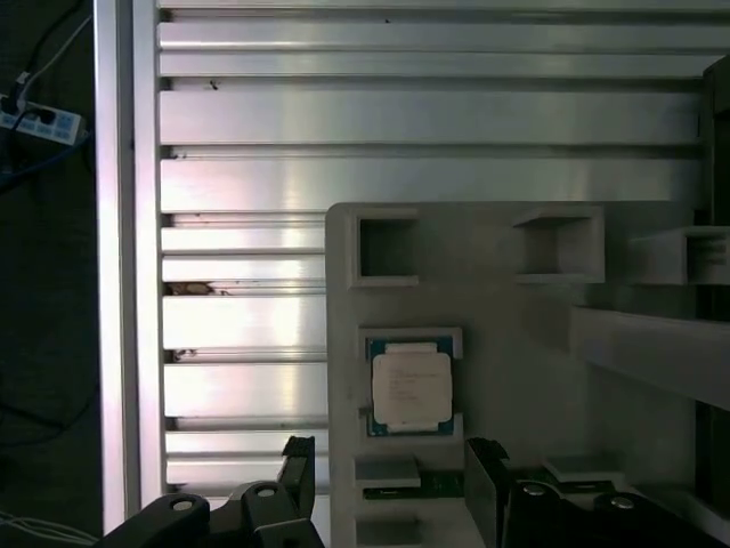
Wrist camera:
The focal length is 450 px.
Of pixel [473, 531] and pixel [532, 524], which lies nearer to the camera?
The closer one is pixel [532, 524].
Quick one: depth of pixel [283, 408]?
It's about 0.265 m away.
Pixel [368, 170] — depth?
About 0.264 m from the camera.
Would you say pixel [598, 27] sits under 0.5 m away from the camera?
Yes
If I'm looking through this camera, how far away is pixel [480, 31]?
Maybe 0.265 m.
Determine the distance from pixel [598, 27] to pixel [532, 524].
Looks like 0.284 m.
